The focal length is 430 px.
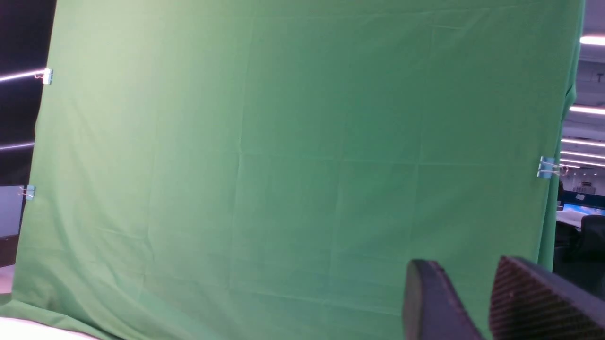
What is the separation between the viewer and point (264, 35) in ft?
2.628

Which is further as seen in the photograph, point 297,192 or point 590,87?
point 590,87

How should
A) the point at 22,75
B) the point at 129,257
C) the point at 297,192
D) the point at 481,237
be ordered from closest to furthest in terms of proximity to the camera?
1. the point at 481,237
2. the point at 297,192
3. the point at 129,257
4. the point at 22,75

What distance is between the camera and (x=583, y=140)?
3.998 m

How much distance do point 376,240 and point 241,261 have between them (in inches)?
10.17

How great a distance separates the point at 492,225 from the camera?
2.241ft

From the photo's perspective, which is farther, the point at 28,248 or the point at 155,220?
the point at 28,248

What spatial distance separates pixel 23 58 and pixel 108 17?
276 mm

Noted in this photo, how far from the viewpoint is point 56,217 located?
942mm

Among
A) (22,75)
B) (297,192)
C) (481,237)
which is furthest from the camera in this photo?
(22,75)

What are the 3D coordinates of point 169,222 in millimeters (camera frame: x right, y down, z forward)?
(-281, 88, 852)

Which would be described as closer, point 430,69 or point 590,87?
point 430,69

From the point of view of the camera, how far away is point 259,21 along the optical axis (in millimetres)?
805

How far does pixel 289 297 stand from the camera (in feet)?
2.543

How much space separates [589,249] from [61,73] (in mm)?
1876

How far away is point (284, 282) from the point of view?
778 mm

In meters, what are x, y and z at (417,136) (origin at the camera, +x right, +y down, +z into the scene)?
(0.177, -0.069, 0.715)

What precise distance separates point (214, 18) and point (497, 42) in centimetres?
51.3

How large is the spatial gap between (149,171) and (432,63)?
0.579m

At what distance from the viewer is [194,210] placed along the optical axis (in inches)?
32.90

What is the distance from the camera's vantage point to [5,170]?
3.391ft

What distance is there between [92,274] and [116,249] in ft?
0.255

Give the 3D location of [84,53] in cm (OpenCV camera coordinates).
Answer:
(-48.5, -26.7, 92.3)
